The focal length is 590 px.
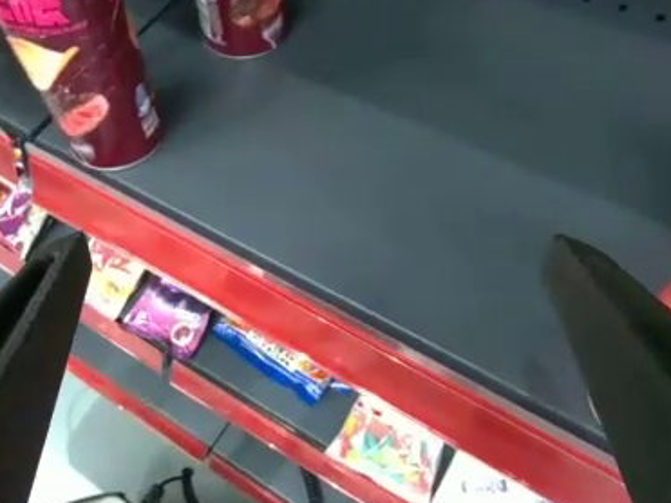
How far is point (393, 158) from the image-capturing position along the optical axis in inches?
15.18

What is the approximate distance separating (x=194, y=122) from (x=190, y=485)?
0.895m

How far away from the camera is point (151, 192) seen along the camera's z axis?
370 mm

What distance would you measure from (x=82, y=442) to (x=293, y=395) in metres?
0.698

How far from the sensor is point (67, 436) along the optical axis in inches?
46.74

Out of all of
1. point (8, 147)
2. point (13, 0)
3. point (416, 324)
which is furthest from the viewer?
point (8, 147)

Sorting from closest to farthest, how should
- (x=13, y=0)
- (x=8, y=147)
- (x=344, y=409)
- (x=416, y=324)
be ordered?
(x=13, y=0) < (x=416, y=324) < (x=8, y=147) < (x=344, y=409)

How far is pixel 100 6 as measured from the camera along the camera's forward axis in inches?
11.27

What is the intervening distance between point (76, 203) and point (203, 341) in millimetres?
395

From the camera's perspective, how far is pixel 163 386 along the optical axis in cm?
112.6

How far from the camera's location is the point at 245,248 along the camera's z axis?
0.348 meters

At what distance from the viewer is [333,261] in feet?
1.128

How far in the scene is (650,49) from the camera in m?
0.437

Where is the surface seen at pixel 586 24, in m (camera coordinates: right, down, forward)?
(0.176, -0.160, 0.450)

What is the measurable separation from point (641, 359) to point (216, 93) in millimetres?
369

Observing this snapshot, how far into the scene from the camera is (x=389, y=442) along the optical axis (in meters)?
0.679

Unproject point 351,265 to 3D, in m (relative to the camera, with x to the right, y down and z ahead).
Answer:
(0.008, 0.008, 0.342)

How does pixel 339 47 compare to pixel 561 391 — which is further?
pixel 339 47

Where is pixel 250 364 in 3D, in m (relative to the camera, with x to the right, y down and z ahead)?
(-0.108, 0.143, 0.739)

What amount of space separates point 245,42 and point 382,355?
245mm

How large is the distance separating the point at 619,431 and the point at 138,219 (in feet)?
1.044

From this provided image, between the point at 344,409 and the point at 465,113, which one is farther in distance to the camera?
the point at 344,409

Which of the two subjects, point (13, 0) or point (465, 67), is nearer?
point (13, 0)
